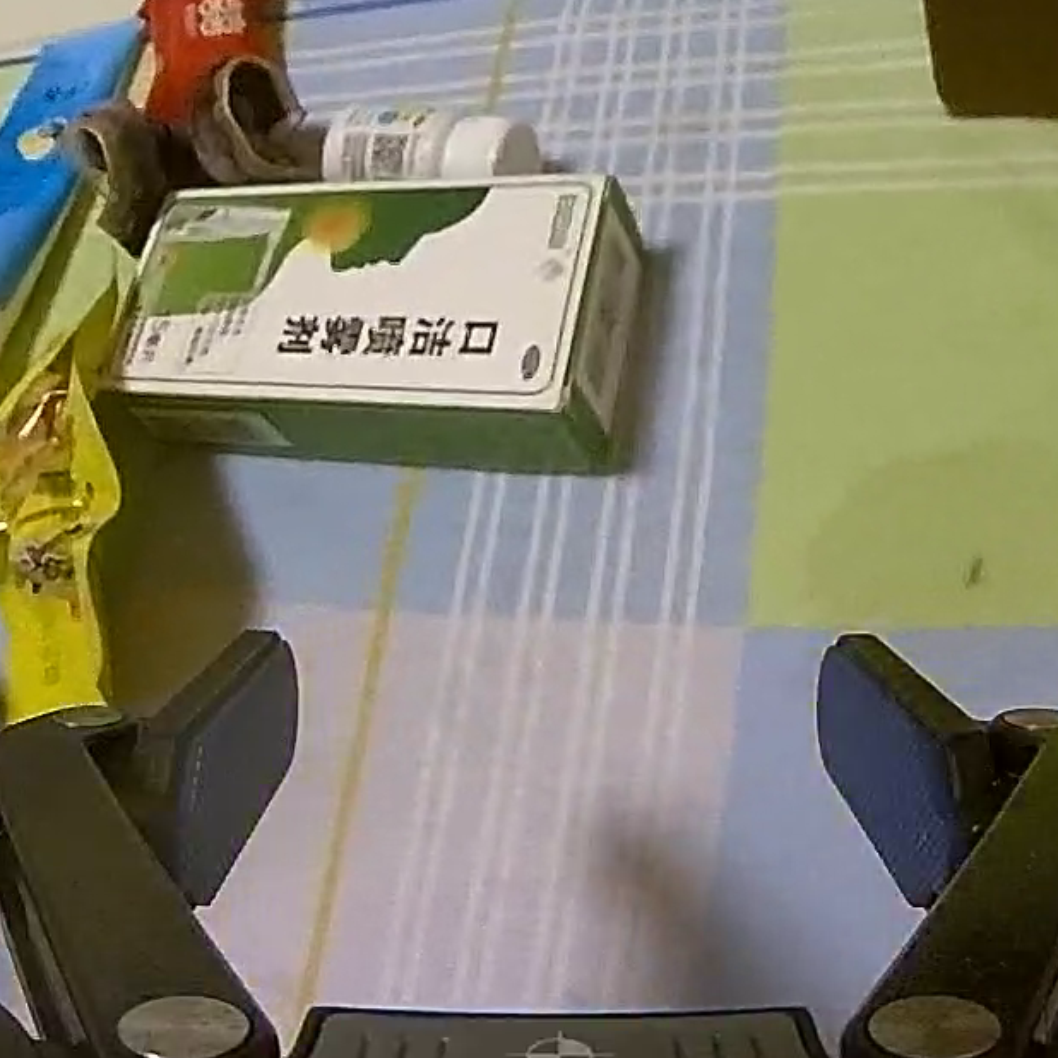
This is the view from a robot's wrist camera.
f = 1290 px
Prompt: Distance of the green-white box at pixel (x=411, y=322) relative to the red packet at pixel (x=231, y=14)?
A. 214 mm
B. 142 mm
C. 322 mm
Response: B

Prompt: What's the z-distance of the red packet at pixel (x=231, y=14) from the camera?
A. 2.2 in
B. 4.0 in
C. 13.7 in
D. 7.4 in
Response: C

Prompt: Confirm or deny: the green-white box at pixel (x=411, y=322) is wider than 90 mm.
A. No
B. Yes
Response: A

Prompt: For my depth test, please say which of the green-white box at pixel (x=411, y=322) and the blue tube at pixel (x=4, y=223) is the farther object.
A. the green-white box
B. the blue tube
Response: B

